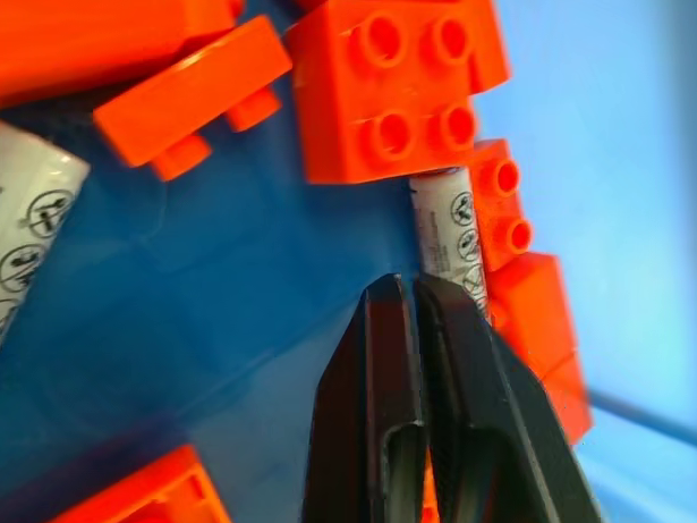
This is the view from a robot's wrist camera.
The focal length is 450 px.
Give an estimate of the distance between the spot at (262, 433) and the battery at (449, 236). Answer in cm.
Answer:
6.3 cm.
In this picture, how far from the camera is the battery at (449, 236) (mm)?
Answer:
107 mm.
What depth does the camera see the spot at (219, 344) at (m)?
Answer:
0.092 m.
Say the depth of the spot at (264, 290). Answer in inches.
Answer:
3.8 in.
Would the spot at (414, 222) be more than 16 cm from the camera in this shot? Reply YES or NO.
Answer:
NO.
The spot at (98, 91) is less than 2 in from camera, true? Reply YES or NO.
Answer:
NO.
